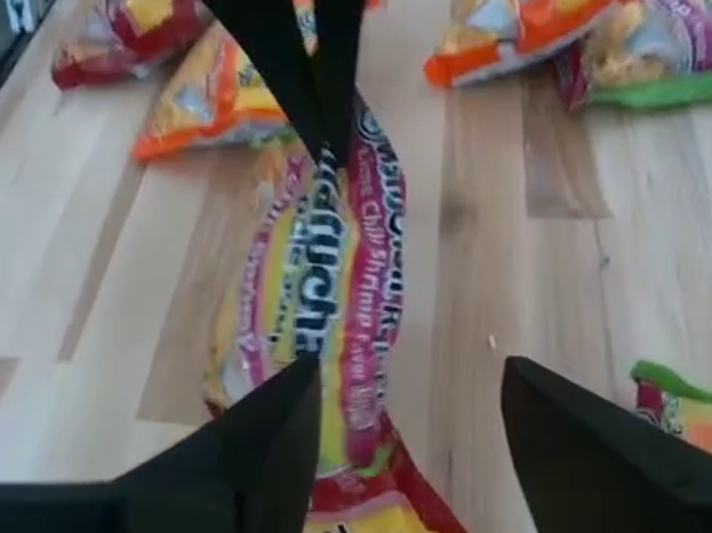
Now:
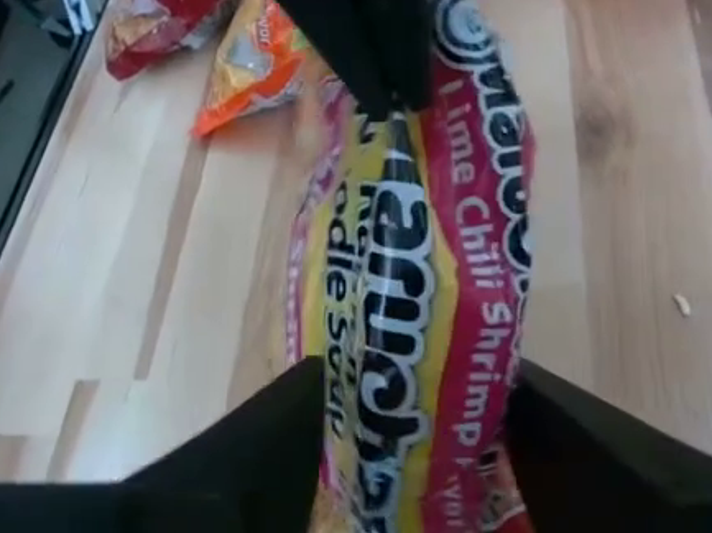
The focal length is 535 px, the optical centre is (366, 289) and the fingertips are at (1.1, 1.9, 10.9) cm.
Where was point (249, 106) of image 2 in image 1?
[189, 142]
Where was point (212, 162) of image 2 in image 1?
[148, 183]
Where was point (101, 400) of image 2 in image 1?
[21, 377]
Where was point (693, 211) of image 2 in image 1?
[506, 280]
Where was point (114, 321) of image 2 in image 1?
[39, 308]
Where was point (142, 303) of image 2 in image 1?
[70, 296]
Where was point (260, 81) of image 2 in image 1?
[203, 124]
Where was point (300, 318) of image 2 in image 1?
[256, 306]
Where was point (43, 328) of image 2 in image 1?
out of view
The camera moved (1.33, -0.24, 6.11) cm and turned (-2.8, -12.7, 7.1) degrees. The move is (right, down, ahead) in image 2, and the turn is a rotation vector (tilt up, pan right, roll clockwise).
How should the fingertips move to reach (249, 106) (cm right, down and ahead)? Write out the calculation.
Same point in image 1: (189, 142)
Lens distortion: small
Corrected for the turn = (189, 142) rotated by (2.8, 12.7, -7.1) degrees = (294, 137)
Shift in x = 294 − 249 = 45 px
Pixels from centre = 294 − 366 = -72 px
Depth = (focal length × move right − pixels from centre × move ahead) ÷ shift = (535 × 1.33 − (-72) × 6.11) ÷ 45 = (711.55 − (-439.92)) ÷ 45 = 1151.47 ÷ 45 = 25.6 cm
Right of the camera = (x − centre x) × depth ÷ focal length = (249 − 366) × 25.6 ÷ 535 = -5.6 cm
Down from the camera = (y − centre y) × depth ÷ focal length = (106 − 289) × 25.6 ÷ 535 = -8.8 cm
Offset = (right, down, depth) − fingertips = (-5.6, -8.8, 25.6) − (1.1, 1.9, 10.9) = (-6.7, -10.7, 14.7) cm
Between the fingers? no
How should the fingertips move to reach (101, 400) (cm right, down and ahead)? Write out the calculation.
Same point in image 1: (21, 377)
Lens distortion: small
Corrected for the turn = (21, 377) rotated by (2.8, 12.7, -7.1) degrees = (182, 373)
Shift in x = 182 − 101 = 81 px
Pixels from centre = 182 − 366 = -184 px
Depth = (focal length × move right − pixels from centre × move ahead) ÷ shift = (535 × 1.33 − (-184) × 6.11) ÷ 81 = (711.55 − (-1124.24)) ÷ 81 = 1835.79 ÷ 81 = 22.7 cm
Right of the camera ≈ -11.3 cm
Down from the camera ≈ 4.8 cm
Offset = (right, down, depth) − fingertips = (-11.3, 4.8, 22.7) − (1.1, 1.9, 10.9) = (-12.4, 2.9, 11.8) cm
Between the fingers? no
